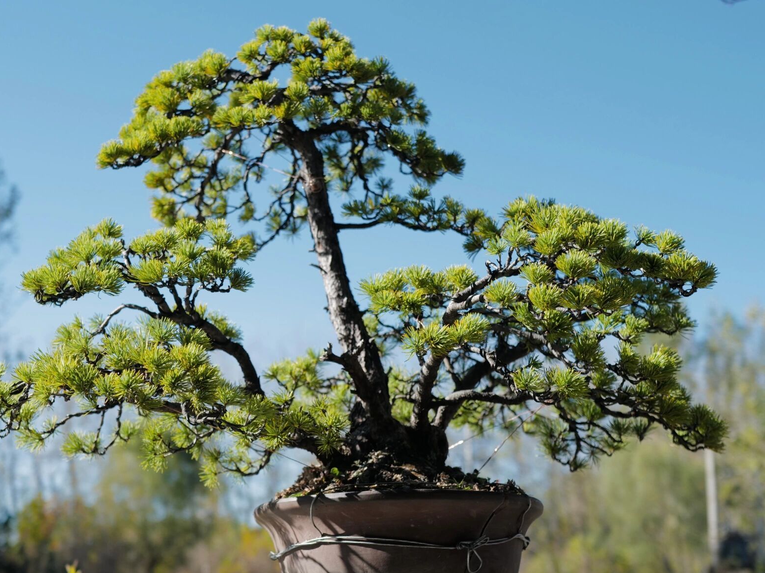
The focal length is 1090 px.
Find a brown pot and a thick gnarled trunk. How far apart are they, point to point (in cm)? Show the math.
Brown pot: pixel (400, 566), depth ≈ 146.0 cm
Thick gnarled trunk: pixel (348, 321), depth ≈ 170.4 cm
Offset across the image ≈ 33.4 cm
Depth offset = 170.4 − 146.0 = 24.4 cm
Distance = √(offset across the image² + depth offset²) = √(33.4² + 24.4²) = 41.4 cm
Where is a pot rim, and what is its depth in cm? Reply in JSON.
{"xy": [394, 495], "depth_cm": 144.1}
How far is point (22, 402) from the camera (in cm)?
144.5
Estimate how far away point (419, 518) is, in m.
1.455
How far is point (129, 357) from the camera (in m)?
1.401
